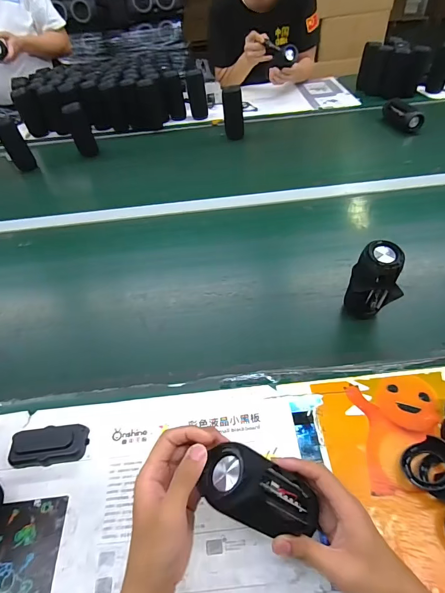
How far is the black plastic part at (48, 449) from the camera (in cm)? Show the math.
Edge pixels: (10, 449), (88, 443)
Physical size ≈ 11.4 cm
Size in the image = √((88 - 10)² + (449 - 443)²) = 78 px
Focal length ≈ 340 px
Distance = focal length × physical size / size in the image = 340 × 11.4 / 78 = 49.7 cm
